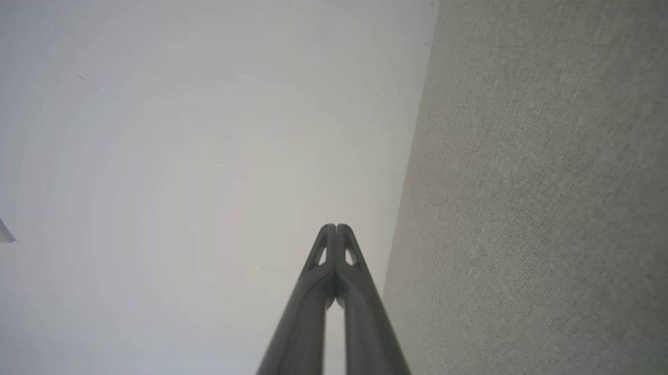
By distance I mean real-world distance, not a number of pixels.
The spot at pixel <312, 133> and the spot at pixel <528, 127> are 16.7 inches apart.
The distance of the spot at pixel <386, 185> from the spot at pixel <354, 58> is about 11.3 inches.
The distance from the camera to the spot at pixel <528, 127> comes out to 6.1 inches.
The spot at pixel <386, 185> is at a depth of 24.3 inches.
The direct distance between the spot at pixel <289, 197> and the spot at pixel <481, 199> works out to 17.5 inches.
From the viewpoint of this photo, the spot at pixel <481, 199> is 7.9 inches away.
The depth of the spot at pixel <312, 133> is 21.2 inches.
